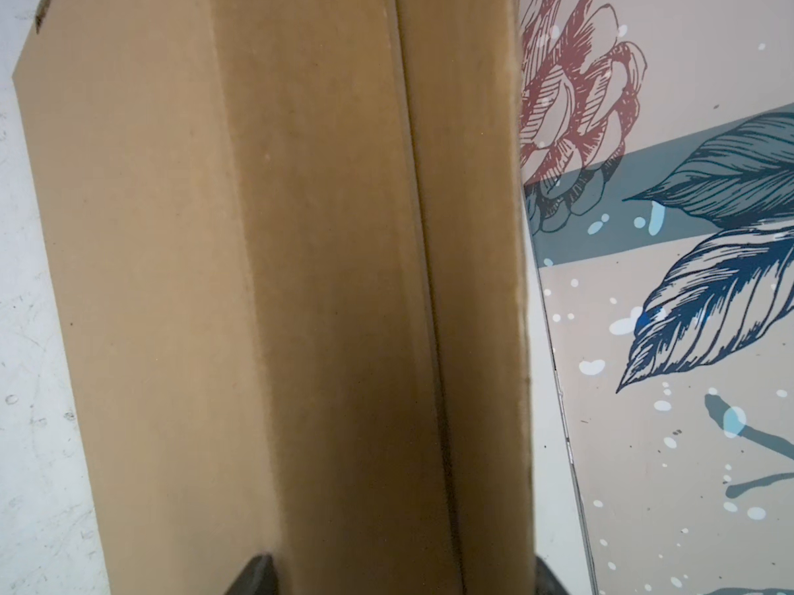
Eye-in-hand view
Is the plain brown cardboard box located at (269, 90) sitting left or right of the fingertips?
Answer: left
how far till the fingertips are even with the plain brown cardboard box located at (269, 90)
(Unit: cm) Number only.
Answer: 3.7
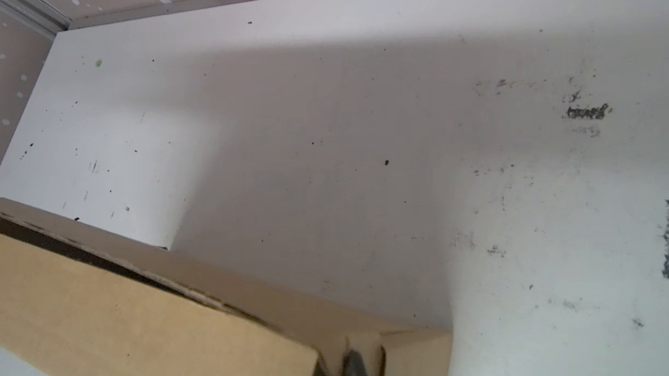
Is the plain brown cardboard box located at (194, 349) sitting left or right of the fingertips?
Answer: left
how far till the fingertips are even with the plain brown cardboard box located at (194, 349)
(Unit: cm) Number only.
Answer: 3.3
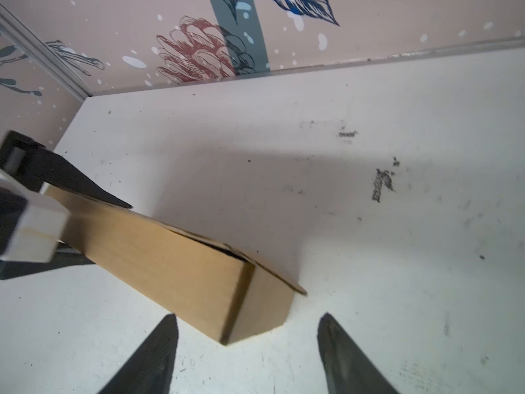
Is the plain brown cardboard box located at (224, 291) sitting left or right of the fingertips?
Answer: left
how far till the fingertips are even with the plain brown cardboard box located at (224, 291)
(Unit: cm) Number only.
Answer: 4.3
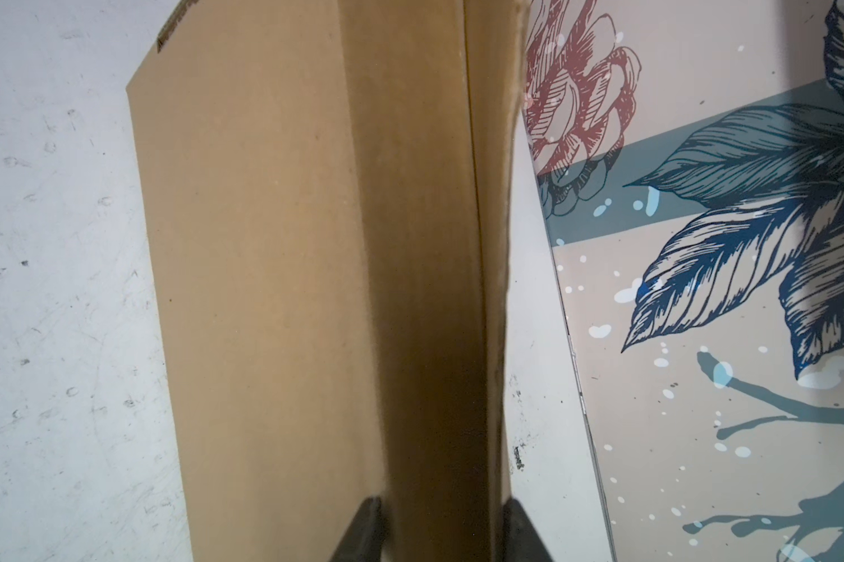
Is the plain brown cardboard box located at (325, 90) sitting left or right of the fingertips?
Answer: left
how far till the fingertips are even with the plain brown cardboard box located at (325, 90)
(Unit: cm) Number only.
Answer: 4.2
